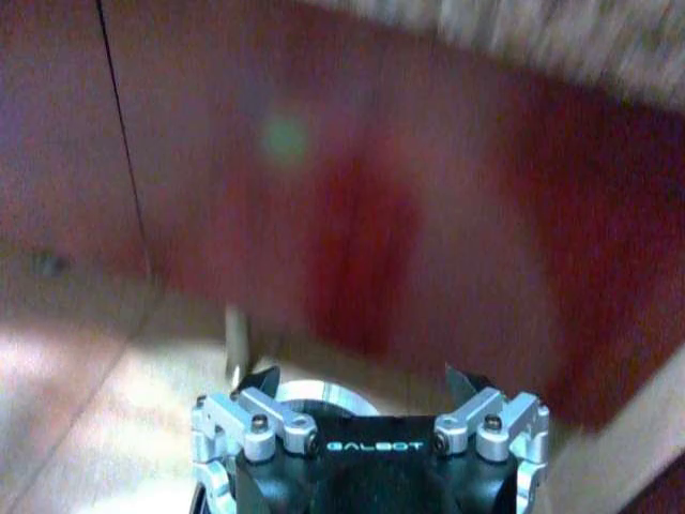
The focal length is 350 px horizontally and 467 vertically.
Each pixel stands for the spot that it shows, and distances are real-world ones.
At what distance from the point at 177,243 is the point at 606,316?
0.564 metres

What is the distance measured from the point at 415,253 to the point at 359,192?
9.2 cm

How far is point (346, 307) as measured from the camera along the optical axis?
0.493m

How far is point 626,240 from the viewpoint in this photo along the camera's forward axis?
38.2cm

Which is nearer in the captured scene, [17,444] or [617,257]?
[617,257]

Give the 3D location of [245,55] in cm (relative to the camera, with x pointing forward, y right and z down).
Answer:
(35.8, -10.4, -16.0)

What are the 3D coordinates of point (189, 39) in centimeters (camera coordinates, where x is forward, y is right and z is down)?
(36.0, -16.2, -17.3)

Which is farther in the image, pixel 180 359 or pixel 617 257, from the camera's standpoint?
pixel 180 359

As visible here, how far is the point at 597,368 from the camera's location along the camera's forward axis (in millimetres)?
471

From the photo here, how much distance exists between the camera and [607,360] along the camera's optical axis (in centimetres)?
46.2

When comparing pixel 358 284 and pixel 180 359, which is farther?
pixel 180 359

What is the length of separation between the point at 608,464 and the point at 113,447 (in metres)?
0.764

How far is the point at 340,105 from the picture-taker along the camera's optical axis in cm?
36.7

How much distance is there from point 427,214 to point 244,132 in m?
0.221

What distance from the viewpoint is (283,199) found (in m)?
0.431

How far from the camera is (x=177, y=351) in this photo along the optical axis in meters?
0.686

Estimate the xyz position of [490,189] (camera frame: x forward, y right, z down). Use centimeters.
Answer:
(38.3, 15.6, -6.1)

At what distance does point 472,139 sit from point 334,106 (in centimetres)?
14.5

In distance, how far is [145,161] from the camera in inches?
17.30

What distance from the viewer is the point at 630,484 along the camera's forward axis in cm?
47.0

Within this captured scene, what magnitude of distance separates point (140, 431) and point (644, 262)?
73.9 centimetres
